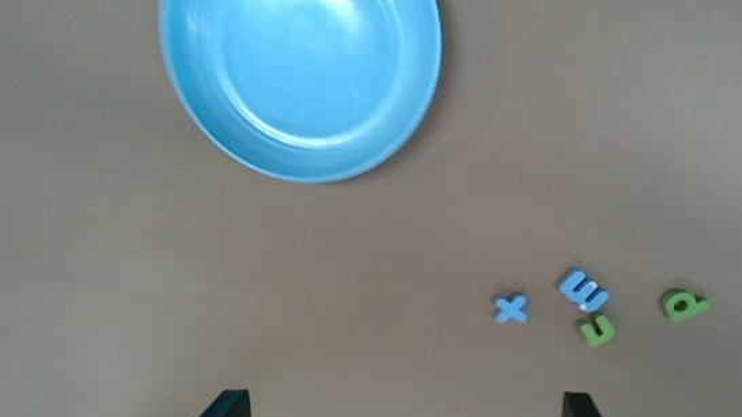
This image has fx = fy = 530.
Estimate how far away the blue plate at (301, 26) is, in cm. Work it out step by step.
Physical size ≈ 19.7 cm
Edges: (161, 36), (439, 36)
Size in the image = 439 - 161 = 278 px
Depth = focal length × physical size / size in the image = 530 × 19.7 / 278 = 37.6 cm
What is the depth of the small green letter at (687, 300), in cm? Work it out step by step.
Physical size ≈ 2.9 cm
Edges: (665, 310), (699, 296)
Size in the image = √((699 - 665)² + (310 - 296)²) = 37 px
Depth = focal length × physical size / size in the image = 530 × 2.9 / 37 = 41.5 cm
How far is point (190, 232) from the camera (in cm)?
44.5
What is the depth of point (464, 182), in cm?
41.7
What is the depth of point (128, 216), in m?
0.444
